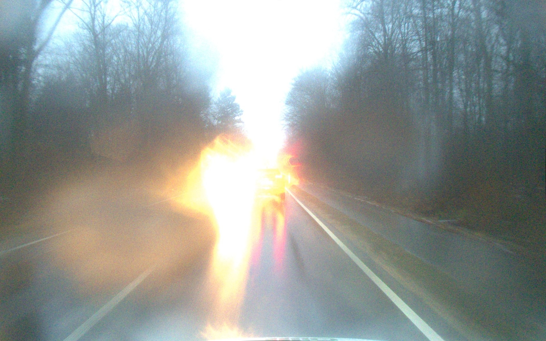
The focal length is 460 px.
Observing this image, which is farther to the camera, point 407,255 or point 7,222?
point 7,222

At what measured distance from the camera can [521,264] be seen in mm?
8026

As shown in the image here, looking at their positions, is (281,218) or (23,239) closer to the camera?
(23,239)

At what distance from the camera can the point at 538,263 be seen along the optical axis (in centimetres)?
879

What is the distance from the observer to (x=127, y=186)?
40.9 meters

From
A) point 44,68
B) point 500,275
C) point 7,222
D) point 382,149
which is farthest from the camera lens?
point 382,149

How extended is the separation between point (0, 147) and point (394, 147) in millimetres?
30518

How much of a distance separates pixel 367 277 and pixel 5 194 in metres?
27.7

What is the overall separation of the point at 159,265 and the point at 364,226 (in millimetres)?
6877

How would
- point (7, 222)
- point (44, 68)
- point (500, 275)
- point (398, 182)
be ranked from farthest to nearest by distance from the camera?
point (398, 182), point (44, 68), point (7, 222), point (500, 275)

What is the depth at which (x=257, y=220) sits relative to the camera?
20.9 meters

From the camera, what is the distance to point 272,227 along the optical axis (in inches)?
826

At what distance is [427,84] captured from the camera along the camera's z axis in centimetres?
3600

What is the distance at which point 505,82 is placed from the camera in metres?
18.0

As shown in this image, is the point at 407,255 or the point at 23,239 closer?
the point at 407,255

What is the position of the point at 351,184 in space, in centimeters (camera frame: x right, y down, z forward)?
(692, 152, 4276)

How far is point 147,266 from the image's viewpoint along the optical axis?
7045mm

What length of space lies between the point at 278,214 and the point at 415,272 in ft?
46.1

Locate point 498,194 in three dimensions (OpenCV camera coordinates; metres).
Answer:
(8.48, 0.98, 17.59)

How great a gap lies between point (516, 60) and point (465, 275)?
614 inches

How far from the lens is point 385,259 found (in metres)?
8.18

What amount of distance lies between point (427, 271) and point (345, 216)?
26.6 ft

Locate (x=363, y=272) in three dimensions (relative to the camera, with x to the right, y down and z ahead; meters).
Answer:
(1.35, 1.56, 7.18)
